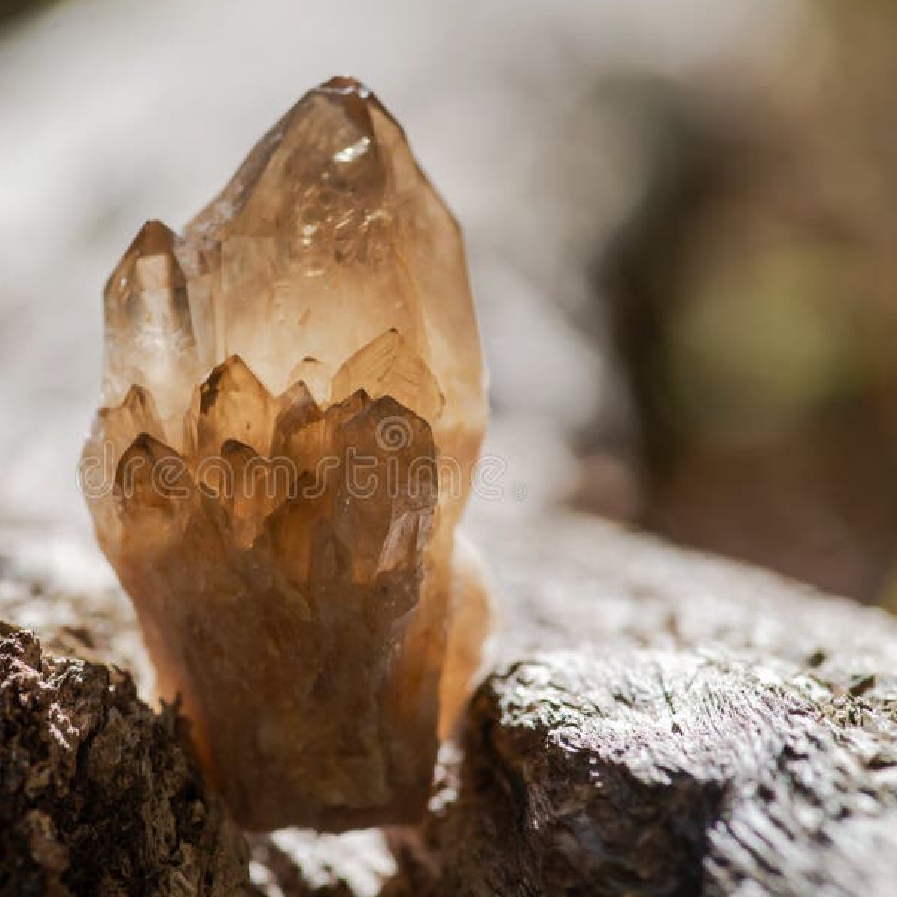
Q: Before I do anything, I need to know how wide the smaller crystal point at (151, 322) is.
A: 0.7 centimeters
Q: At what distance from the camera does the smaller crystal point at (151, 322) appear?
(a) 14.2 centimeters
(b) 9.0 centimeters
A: (a) 14.2 centimeters
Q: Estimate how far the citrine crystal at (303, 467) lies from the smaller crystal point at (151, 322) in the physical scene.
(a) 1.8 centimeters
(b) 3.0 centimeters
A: (a) 1.8 centimeters
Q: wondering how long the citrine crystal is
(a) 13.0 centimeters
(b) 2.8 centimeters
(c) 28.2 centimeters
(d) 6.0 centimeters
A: (d) 6.0 centimeters
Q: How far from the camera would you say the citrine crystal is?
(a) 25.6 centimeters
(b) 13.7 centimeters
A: (b) 13.7 centimeters
